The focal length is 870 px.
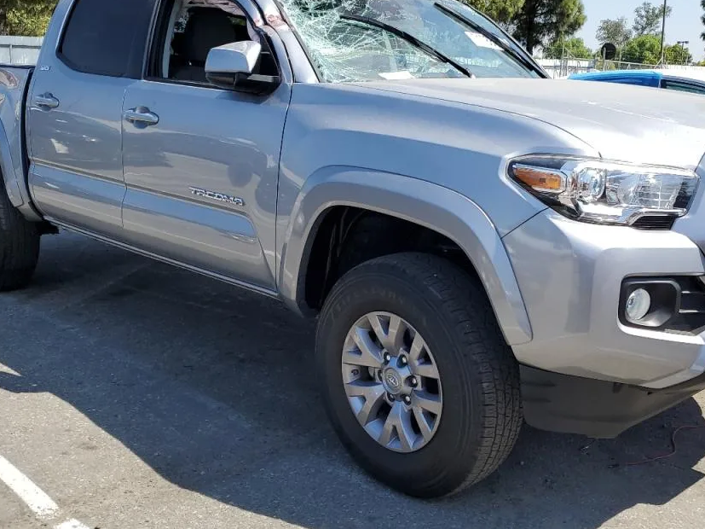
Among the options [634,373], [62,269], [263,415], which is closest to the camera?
[634,373]

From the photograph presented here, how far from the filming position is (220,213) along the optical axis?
3.88 m

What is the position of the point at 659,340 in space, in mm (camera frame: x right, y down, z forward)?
(942, 234, 2639)

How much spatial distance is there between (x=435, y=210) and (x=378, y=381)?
727 millimetres

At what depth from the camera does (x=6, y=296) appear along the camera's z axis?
5.70 metres

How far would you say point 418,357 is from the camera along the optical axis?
3066 mm

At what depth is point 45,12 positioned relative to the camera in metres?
41.6

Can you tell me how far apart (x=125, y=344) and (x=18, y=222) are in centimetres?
127

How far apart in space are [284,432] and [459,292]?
1.24m

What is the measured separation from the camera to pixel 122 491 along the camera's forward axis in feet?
10.7

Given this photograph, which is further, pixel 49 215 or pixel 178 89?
pixel 49 215

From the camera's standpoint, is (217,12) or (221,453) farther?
(217,12)

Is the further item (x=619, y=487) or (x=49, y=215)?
(x=49, y=215)

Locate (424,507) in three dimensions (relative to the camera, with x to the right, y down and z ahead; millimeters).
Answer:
(262, 867, 3158)

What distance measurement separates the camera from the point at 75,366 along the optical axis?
450 cm

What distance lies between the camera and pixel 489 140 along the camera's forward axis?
2.87 m

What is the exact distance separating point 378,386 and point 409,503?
0.43 metres

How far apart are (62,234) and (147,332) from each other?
2.98 m

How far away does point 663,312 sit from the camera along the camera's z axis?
8.80 ft

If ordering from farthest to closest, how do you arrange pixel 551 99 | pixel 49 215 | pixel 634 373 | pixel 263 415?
pixel 49 215 → pixel 263 415 → pixel 551 99 → pixel 634 373

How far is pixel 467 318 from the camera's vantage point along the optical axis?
2.88m

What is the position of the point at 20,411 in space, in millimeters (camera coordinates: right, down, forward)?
(-1464, 645, 3960)

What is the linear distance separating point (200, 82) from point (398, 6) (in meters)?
1.07
